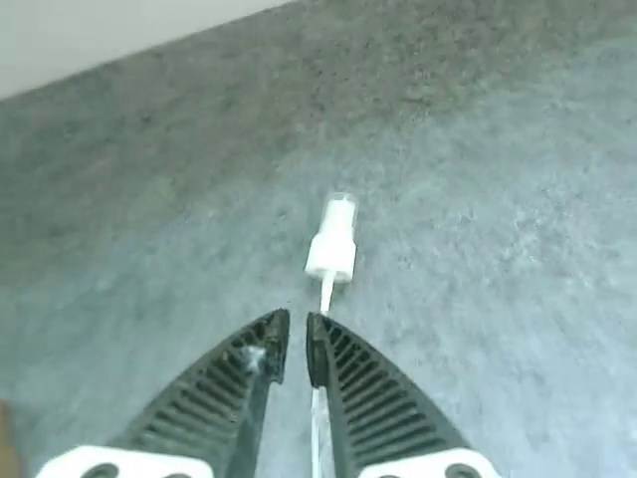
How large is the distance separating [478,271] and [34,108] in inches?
10.83

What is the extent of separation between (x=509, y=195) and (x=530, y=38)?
0.338 ft

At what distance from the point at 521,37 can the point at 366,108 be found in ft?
0.337

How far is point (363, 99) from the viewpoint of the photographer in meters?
0.262

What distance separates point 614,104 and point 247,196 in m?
0.212

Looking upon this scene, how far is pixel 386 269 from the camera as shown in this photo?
0.232m

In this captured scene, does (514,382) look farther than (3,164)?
No

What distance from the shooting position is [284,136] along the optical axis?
10.13 inches

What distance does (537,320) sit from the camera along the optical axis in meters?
0.221

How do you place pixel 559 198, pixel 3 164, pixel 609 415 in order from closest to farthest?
pixel 609 415
pixel 559 198
pixel 3 164

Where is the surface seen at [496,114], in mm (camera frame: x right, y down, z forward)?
(94, -71, 254)

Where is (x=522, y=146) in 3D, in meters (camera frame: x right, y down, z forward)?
(0.106, -0.051, 0.248)

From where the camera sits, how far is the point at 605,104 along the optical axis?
0.829 ft

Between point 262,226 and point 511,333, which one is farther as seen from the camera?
point 262,226

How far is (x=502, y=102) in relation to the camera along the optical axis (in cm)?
25.6

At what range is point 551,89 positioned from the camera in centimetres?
25.7

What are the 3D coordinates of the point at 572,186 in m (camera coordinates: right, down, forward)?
(0.129, -0.028, 0.239)

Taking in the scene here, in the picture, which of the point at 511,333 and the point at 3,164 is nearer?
the point at 511,333

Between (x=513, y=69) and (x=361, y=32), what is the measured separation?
92 millimetres

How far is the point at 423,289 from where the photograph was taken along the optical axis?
22.8cm

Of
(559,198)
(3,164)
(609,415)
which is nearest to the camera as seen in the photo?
(609,415)

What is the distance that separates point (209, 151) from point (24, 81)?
11.7cm

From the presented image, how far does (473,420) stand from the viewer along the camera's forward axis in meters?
0.210
